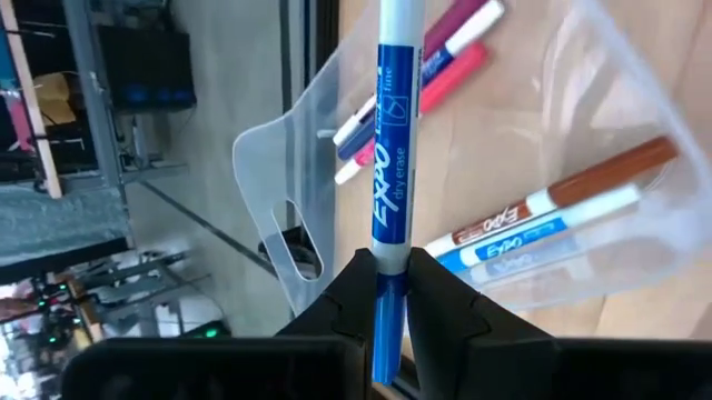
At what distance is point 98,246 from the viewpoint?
12.856ft

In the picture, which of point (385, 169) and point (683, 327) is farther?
point (683, 327)

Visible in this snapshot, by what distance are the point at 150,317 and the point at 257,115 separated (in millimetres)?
1939

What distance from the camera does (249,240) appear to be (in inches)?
85.22

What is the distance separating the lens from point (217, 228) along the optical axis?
97.32 inches

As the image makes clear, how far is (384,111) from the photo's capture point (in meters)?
0.08

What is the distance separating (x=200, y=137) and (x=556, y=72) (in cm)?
251.8

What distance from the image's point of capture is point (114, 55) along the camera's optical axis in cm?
202.9

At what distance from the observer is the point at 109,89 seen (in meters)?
2.04

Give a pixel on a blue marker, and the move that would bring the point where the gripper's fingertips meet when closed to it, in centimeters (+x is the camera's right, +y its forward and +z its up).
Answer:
(396, 145), offset (-0.1, -2.4, 3.3)

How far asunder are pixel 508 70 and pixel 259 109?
1.79m

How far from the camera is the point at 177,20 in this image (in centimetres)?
228.1

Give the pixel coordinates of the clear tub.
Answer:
(579, 167)

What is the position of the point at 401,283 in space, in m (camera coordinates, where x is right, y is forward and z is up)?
(0.011, 0.095, -0.021)

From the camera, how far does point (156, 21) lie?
2.33 meters

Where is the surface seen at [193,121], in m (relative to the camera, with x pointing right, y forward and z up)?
(-1.124, 2.428, 0.553)

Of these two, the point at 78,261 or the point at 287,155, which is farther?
the point at 78,261

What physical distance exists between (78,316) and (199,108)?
5.395ft

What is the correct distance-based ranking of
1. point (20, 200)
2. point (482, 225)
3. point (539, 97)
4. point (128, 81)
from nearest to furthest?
point (539, 97)
point (482, 225)
point (128, 81)
point (20, 200)
